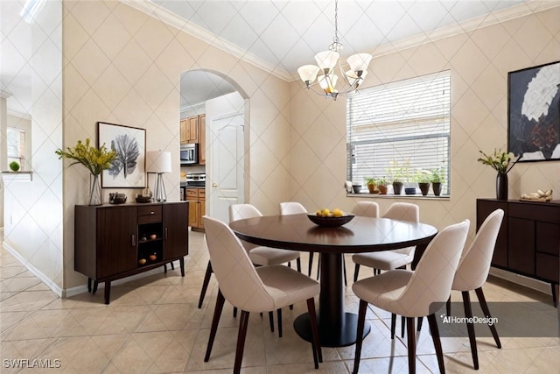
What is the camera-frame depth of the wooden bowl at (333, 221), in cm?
193.8
